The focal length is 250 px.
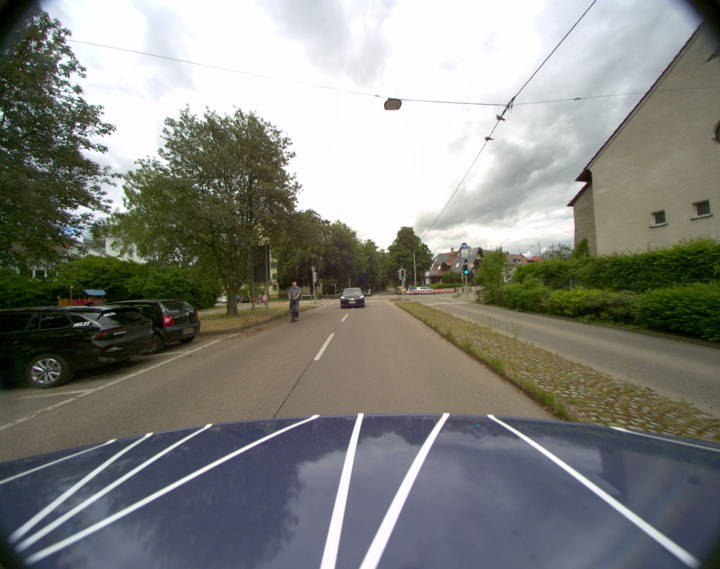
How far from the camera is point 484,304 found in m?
17.7

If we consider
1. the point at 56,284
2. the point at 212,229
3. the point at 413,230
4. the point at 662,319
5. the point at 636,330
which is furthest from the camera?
the point at 413,230

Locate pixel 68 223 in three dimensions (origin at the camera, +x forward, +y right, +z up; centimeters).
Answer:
(648, -751, 163)

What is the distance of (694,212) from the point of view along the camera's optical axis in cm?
1395

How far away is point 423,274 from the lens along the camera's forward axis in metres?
73.7

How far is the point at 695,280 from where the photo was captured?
881 centimetres

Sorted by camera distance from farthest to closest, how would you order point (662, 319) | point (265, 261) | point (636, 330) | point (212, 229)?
1. point (265, 261)
2. point (212, 229)
3. point (636, 330)
4. point (662, 319)

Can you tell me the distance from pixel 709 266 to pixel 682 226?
9.29 m

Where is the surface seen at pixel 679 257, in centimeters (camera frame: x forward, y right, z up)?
(918, 1156, 108)

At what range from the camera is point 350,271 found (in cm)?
5628

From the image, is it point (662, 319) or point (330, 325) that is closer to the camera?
point (662, 319)

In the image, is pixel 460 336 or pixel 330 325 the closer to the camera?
pixel 460 336

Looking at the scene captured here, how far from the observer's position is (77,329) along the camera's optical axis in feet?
15.4

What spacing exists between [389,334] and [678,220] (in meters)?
18.8

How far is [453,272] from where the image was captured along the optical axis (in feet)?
171

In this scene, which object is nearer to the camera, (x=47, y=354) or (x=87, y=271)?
(x=47, y=354)

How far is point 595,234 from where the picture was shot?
765 inches

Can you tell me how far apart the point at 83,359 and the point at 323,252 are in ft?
138

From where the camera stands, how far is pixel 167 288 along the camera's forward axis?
18950 millimetres

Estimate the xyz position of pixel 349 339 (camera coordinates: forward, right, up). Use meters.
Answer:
(7.86, -0.36, -1.63)

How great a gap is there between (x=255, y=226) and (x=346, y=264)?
3969 centimetres

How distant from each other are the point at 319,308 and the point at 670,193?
23508mm

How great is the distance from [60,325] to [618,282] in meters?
18.6
